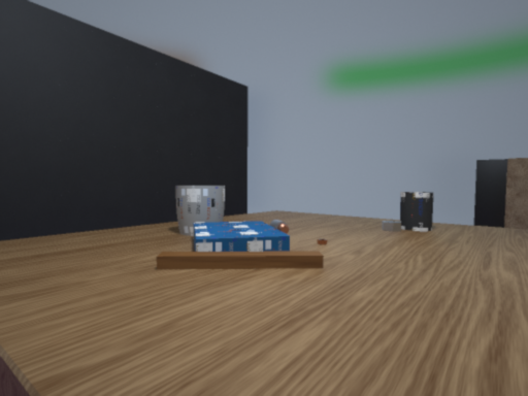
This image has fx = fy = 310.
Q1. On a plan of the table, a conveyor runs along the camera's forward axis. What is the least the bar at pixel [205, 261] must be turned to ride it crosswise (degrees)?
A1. 3

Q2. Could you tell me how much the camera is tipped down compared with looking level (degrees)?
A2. 3

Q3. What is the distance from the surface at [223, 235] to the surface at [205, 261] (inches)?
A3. 2

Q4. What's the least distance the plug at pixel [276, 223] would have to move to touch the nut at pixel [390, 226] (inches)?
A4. 8

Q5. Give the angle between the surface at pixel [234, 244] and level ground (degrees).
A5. 90

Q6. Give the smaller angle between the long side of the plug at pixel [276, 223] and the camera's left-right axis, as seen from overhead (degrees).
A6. 73

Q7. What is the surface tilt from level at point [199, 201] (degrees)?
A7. 88

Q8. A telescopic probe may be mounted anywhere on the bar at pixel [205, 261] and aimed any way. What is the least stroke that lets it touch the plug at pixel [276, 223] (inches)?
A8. 7

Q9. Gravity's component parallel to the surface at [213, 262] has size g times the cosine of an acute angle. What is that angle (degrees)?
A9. 0

